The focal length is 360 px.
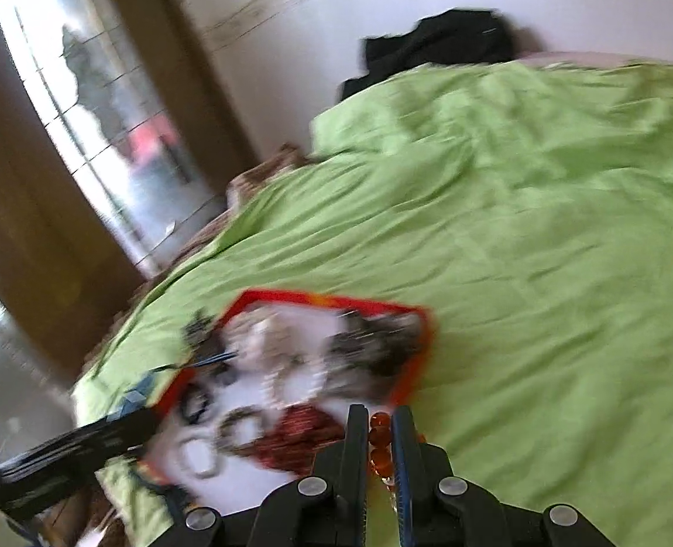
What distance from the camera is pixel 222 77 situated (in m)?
1.146

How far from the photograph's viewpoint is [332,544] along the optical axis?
59 mm

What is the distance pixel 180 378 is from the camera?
1.307 feet

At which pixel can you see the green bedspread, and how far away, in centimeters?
[586,270], 32.6 centimeters

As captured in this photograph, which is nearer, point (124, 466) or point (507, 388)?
point (507, 388)

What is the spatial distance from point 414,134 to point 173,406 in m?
0.579

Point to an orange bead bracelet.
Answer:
(379, 443)

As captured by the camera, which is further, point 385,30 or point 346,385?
point 385,30

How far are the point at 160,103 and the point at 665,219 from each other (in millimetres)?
1312

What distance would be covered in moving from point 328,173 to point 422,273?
1.129 feet

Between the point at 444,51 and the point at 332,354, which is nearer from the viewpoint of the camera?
the point at 332,354

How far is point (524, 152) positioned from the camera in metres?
0.472

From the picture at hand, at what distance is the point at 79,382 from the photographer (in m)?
0.593

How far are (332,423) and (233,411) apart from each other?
12.8 cm

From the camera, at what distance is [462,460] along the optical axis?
23.7cm

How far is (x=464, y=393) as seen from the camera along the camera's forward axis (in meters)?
0.280

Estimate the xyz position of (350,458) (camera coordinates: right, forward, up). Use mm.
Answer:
(3, 86, -49)

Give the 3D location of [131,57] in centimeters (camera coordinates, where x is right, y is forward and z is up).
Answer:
(-68.3, 88.1, 72.8)

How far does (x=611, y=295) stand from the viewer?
0.288 meters
